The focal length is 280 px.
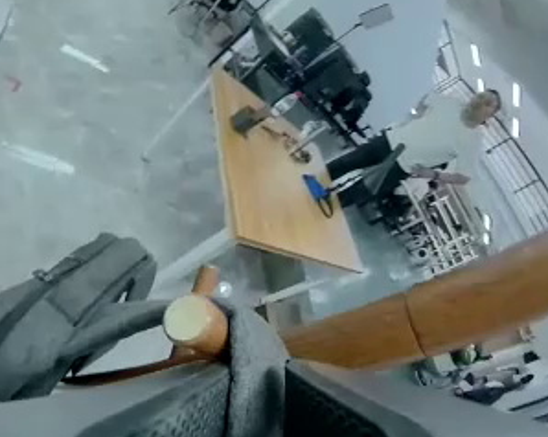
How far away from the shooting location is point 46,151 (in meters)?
1.238

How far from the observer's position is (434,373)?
2.431 meters

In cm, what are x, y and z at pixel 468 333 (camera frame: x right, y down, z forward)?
(8.4, 4.8, 10.1)

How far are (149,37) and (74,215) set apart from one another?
7.766 feet

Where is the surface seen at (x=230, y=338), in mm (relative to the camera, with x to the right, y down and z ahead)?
(-17, 48, 104)

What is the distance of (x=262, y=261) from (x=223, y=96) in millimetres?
1200

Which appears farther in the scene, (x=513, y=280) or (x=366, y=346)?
(x=366, y=346)

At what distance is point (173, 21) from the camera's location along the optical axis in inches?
122.49

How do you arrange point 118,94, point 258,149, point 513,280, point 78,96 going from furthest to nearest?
point 118,94 → point 78,96 → point 258,149 → point 513,280

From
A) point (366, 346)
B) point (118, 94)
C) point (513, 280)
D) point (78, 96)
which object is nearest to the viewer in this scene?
point (513, 280)

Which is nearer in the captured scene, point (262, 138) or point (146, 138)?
point (262, 138)

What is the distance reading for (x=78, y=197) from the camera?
1.276 meters

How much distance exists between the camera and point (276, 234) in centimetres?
101.6

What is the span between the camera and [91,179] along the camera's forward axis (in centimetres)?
138.5

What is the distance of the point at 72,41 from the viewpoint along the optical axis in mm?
1728

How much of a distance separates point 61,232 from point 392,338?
1474mm

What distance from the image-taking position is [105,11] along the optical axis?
2212 mm

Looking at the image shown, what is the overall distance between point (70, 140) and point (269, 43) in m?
1.944

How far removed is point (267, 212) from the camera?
104.4 centimetres

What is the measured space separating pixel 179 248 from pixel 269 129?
34.43 inches

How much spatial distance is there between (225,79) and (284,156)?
1.719 feet

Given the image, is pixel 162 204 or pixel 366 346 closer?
pixel 366 346

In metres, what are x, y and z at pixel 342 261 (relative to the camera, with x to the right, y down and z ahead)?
(0.337, 0.209, 1.325)
